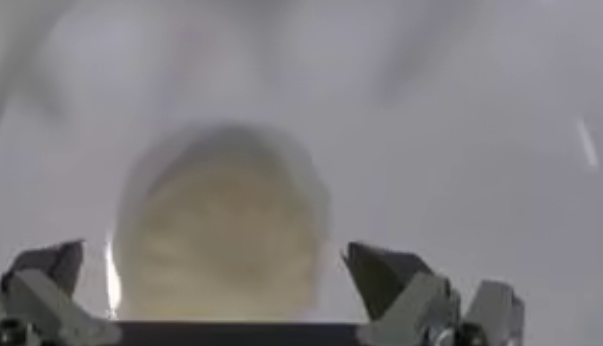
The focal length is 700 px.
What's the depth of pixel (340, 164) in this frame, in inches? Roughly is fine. 12
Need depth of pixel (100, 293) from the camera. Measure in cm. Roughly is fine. 30
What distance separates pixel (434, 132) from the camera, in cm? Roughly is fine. 32
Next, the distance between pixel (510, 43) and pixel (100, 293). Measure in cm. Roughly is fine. 21
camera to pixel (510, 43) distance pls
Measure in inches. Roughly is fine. 13
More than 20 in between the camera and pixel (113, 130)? no
